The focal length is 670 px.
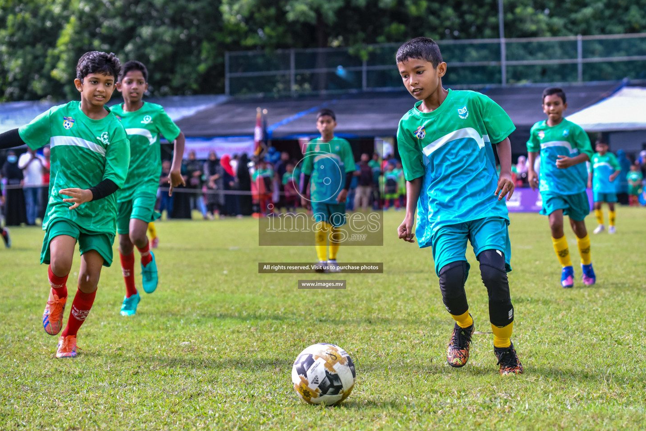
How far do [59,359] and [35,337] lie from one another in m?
0.89

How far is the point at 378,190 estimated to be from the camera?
21.9 meters

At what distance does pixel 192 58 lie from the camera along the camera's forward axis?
2947cm

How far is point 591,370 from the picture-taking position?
3984mm

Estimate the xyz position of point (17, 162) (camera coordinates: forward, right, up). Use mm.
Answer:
(22056, -10155, 1776)

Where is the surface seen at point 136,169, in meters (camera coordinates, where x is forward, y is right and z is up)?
(6.57, -1.85, 0.46)

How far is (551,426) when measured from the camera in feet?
10.1

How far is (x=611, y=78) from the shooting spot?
1011 inches

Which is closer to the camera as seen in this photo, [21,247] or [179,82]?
[21,247]

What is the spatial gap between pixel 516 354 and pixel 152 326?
10.2 ft

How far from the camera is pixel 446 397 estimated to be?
3.53 metres

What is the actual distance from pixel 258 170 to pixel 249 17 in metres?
11.5

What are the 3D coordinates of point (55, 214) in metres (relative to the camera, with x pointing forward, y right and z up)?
(4.56, -1.84, 0.01)

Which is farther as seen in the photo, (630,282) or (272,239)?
(272,239)

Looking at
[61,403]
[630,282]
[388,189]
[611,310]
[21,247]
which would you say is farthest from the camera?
[388,189]

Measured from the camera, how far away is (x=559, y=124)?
7742 mm

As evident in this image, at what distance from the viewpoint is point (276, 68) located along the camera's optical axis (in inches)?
1103

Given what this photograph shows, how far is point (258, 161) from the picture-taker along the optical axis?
1991cm

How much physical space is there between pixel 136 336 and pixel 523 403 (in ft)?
10.3

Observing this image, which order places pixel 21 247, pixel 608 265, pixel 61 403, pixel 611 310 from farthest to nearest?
1. pixel 21 247
2. pixel 608 265
3. pixel 611 310
4. pixel 61 403

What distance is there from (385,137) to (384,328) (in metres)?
18.4

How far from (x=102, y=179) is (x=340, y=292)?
11.2ft
